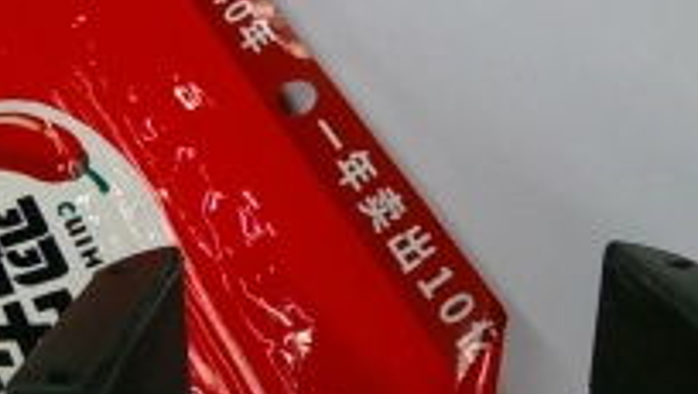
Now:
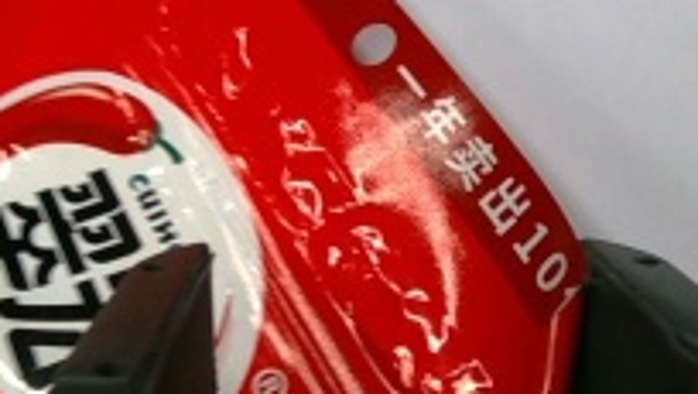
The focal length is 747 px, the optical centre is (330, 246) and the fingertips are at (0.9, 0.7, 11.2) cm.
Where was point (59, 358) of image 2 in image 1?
out of view
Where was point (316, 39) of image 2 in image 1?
[242, 87]
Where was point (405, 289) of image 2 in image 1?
[315, 316]
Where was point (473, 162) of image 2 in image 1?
[383, 209]
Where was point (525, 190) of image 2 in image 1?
[430, 237]
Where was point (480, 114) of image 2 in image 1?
[391, 168]
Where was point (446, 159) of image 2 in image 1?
[358, 204]
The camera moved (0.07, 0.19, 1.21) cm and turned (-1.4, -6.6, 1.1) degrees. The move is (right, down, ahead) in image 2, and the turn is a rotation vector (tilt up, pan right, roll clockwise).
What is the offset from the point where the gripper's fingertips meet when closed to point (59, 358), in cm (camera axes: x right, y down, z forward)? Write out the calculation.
In image 1: out of view, so can't triangulate
Depth ≈ 12.3 cm
Right of the camera = (x - centre x) * depth / focal length = (59 - 330) * 12.3 / 747 = -4.5 cm
Down from the camera = (y - centre y) * depth / focal length = (358 - 246) * 12.3 / 747 = 1.8 cm
Offset = (right, down, depth) - fingertips = (-4.5, 1.8, 12.3) - (0.9, 0.7, 11.2) = (-5.4, 1.1, 1.1) cm
Would the fingertips close on that exact spot? no
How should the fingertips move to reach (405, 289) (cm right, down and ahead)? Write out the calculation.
In image 1: (315, 316)
Lens distortion: small
Without the rotation = (315, 316) rotated by (1.4, 6.6, -1.1) degrees = (402, 297)
Parallax in y = 297 - 289 = 8 px, too small to triangulate
Depth ≈ 11.9 cm
Right of the camera = (x - centre x) * depth / focal length = (405 - 330) * 11.9 / 747 = 1.2 cm
Down from the camera = (y - centre y) * depth / focal length = (289 - 246) * 11.9 / 747 = 0.7 cm
Offset = (right, down, depth) - fingertips = (1.2, 0.7, 11.9) - (0.9, 0.7, 11.2) = (0.3, 0.0, 0.7) cm
Would the fingertips close on that exact spot? maybe
